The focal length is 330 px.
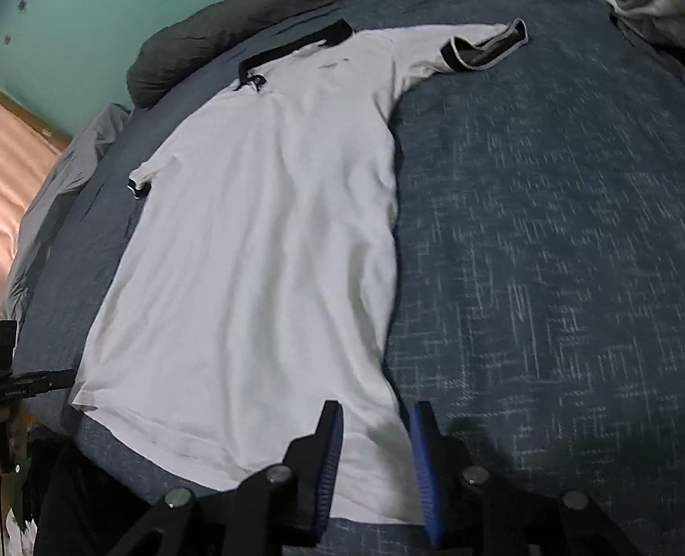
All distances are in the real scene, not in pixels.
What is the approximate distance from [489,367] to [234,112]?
543 millimetres

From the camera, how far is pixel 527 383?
0.136 metres

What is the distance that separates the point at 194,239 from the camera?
345 millimetres

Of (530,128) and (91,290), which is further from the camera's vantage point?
(91,290)

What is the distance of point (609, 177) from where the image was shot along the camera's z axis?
0.171 meters

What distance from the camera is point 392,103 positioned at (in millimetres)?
335

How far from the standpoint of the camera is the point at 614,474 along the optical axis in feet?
0.299

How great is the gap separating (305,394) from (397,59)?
427 millimetres

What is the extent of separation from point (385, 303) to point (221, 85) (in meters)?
0.807

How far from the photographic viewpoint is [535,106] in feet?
0.798

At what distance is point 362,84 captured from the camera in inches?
14.90

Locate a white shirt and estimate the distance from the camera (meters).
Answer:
(269, 237), 0.279 meters

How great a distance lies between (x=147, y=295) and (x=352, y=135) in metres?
0.287

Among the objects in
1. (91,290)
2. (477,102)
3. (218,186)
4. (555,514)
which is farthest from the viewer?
(91,290)

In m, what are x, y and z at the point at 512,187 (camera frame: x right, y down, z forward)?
(0.115, -0.066, 0.205)

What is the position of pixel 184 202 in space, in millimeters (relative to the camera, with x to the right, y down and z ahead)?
(-212, -105, 408)

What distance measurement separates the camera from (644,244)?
0.448 feet

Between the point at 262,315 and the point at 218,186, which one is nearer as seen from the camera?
the point at 262,315
